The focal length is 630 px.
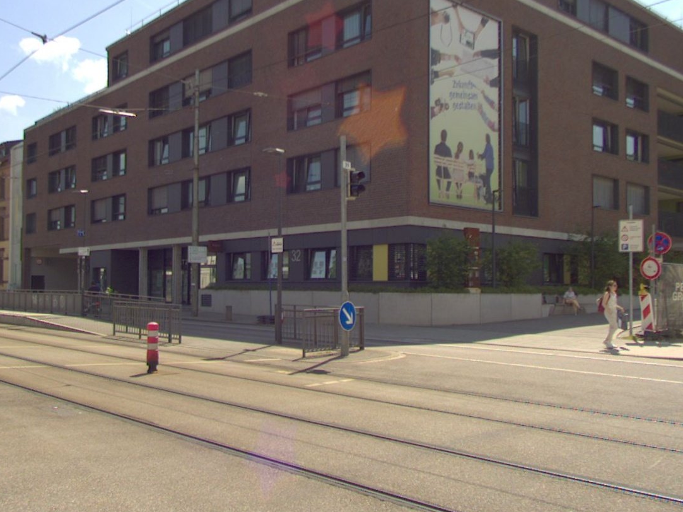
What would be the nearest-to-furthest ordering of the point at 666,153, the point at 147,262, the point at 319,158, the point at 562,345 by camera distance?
the point at 562,345 → the point at 319,158 → the point at 147,262 → the point at 666,153

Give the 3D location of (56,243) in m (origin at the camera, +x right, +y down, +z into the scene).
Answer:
(-21.93, -0.93, 46.03)

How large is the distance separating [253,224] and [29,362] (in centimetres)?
1958

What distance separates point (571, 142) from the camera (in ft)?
110

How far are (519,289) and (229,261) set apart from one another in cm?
1424

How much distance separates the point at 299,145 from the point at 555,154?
12635 millimetres

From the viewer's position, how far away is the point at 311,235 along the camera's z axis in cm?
2832

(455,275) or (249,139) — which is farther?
(249,139)

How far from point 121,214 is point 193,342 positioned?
89.2 ft

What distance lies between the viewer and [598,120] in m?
35.5

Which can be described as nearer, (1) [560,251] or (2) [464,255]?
(2) [464,255]

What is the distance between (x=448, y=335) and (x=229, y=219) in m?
15.2

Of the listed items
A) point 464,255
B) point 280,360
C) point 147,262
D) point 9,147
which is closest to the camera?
point 280,360

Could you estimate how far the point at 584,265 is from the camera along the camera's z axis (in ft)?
104

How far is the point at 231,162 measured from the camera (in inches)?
1264

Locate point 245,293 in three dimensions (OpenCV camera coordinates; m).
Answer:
(-4.58, 1.71, 29.34)

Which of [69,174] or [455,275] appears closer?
[455,275]

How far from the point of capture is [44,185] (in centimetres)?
4797

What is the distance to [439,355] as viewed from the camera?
14.1m

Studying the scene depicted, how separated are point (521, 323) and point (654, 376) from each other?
14134 mm

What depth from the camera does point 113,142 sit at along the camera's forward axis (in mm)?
40416

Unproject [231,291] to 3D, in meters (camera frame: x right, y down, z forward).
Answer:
(-5.42, 1.69, 30.25)

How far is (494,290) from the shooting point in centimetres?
2521
